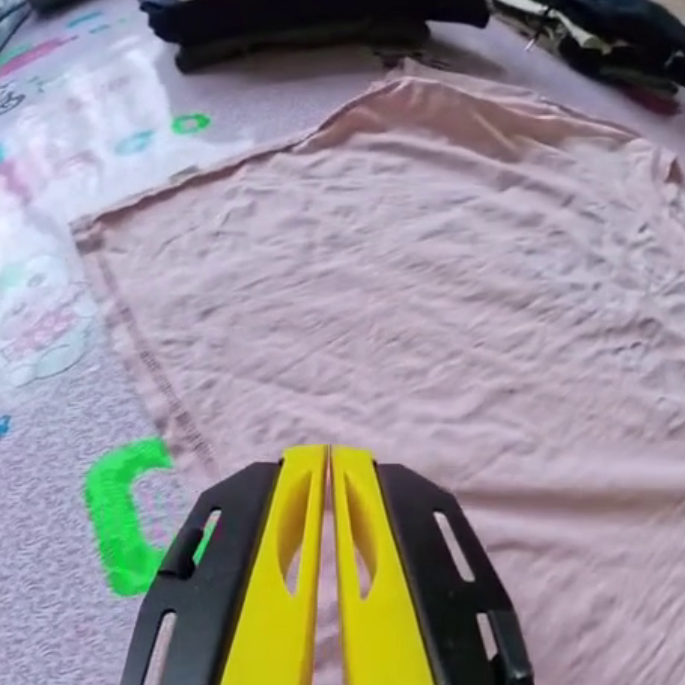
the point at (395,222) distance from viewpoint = 11 in
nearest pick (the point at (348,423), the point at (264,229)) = the point at (348,423)
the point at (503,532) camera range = 7 in
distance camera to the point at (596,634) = 6 in
